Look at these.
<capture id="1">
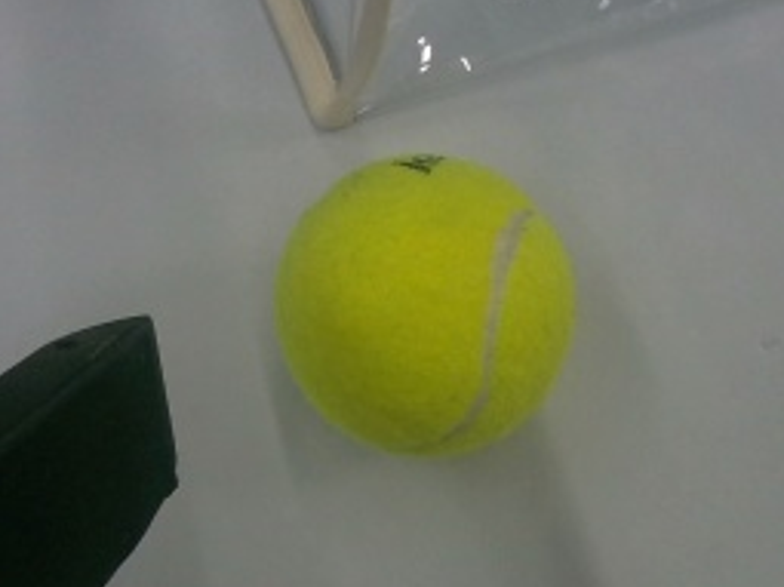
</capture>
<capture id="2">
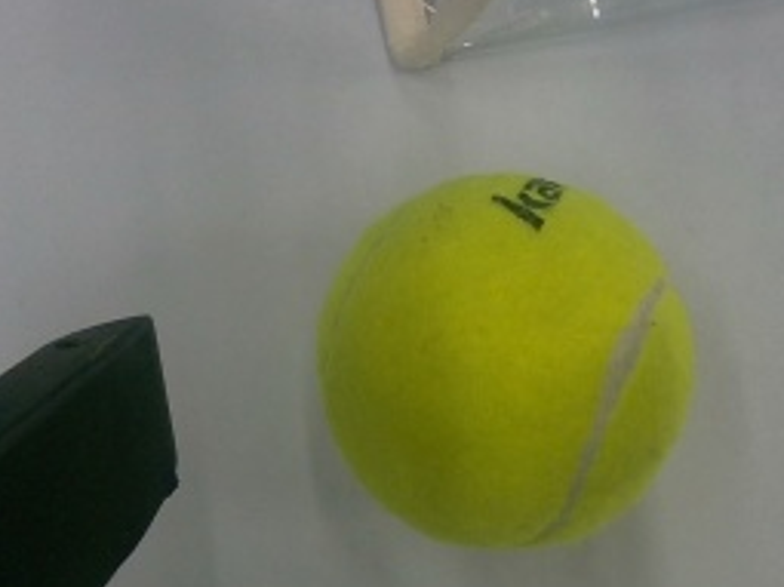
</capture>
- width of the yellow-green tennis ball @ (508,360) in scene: 6.0 cm
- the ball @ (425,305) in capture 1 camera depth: 12.1 cm
